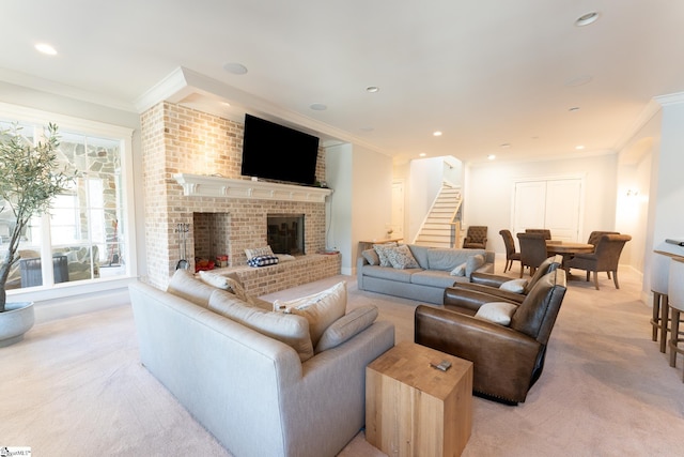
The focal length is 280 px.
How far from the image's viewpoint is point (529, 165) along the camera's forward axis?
25.2 feet

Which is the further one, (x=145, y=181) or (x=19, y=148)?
(x=145, y=181)

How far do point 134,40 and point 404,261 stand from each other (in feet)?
13.7

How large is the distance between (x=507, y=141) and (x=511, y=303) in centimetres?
474

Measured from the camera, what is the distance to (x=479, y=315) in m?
2.19

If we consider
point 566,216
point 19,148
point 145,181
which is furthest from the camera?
point 566,216

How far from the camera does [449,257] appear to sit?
442 cm

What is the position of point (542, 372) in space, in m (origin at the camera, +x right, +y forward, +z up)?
(1.67, 2.34, -1.20)

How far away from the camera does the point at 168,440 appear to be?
5.30ft

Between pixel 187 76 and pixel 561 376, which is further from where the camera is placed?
pixel 187 76

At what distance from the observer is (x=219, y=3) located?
210cm

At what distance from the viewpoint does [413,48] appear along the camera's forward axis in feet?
8.71

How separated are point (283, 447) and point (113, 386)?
69.0 inches

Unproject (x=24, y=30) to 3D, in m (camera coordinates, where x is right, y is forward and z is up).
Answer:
(-2.74, 2.42, 1.70)

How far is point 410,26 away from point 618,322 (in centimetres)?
408

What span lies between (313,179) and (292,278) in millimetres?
1999

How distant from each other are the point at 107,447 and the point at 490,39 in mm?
4010

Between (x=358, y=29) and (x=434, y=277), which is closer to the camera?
(x=358, y=29)

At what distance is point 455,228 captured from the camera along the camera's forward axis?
761 centimetres

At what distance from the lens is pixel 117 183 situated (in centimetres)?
406

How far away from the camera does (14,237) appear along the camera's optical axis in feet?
9.05

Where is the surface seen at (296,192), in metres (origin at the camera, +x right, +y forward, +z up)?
(-0.85, 5.28, 0.68)

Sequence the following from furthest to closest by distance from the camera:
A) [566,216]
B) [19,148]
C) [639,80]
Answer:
[566,216] > [639,80] > [19,148]
